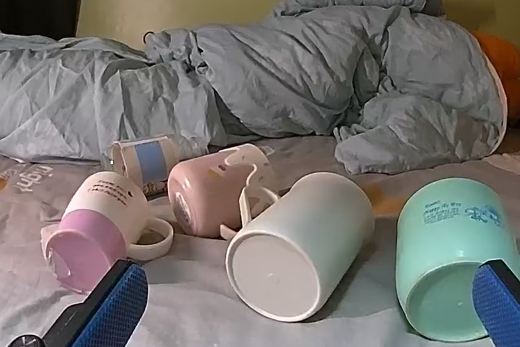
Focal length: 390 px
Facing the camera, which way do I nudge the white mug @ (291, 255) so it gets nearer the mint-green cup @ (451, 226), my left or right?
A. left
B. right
A. left
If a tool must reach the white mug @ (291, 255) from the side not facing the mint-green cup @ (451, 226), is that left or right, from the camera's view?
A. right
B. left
B. left
